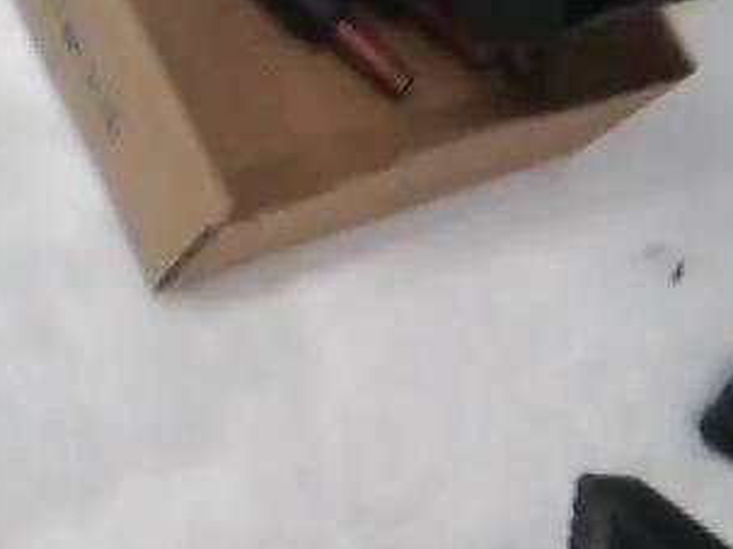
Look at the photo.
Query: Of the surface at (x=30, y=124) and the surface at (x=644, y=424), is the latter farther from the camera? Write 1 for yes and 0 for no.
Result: 1
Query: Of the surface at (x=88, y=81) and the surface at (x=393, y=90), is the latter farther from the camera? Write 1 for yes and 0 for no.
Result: 1
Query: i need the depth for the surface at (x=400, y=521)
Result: 267 mm.
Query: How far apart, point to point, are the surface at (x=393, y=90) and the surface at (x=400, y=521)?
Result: 103 mm.
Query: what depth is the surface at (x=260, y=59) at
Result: 282 mm.
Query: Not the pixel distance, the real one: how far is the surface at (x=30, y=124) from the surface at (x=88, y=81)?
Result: 17 mm.
